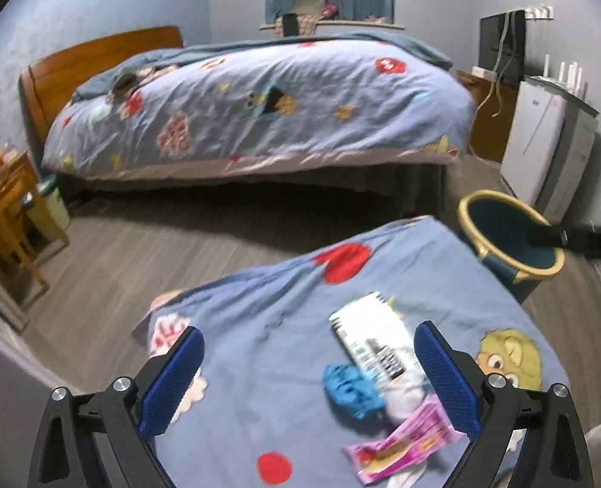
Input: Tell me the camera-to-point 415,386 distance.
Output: 209 mm
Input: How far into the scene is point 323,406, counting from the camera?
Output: 242 mm
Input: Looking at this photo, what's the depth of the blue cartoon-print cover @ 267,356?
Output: 288 mm
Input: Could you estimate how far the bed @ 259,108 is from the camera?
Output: 625 mm
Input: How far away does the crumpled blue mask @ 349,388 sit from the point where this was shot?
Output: 232 mm
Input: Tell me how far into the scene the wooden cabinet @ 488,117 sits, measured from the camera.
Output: 1081 mm
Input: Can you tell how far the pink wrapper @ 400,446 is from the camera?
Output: 177 mm
